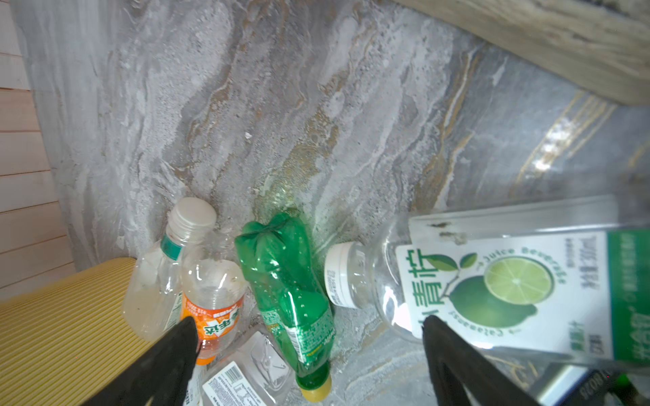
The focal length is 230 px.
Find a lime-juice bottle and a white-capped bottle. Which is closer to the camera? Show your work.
Lime-juice bottle: pixel (274, 254), depth: about 16.1 cm
White-capped bottle: pixel (152, 302), depth: about 23.8 cm
Comparison: 16.1 < 23.8
Answer: lime-juice bottle
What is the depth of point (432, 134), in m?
0.14
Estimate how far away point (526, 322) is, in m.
0.10
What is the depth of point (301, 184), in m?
0.19
